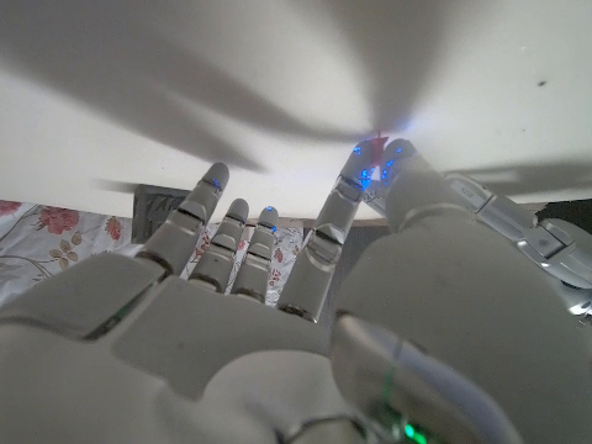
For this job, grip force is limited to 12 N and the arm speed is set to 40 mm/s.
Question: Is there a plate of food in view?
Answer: No, there isn't.

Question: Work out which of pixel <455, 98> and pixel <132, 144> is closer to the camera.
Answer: Pixel <455, 98> is nearer the lens.

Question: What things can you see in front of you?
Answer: I can see my robotic fingers, a small red pin-like object, a pale smooth surface, cloth with a red floral pattern and something dark grey.

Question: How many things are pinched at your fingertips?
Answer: One.

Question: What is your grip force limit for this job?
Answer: 12 N.

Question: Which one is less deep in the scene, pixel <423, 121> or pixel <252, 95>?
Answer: Pixel <252, 95>, by the look of it.

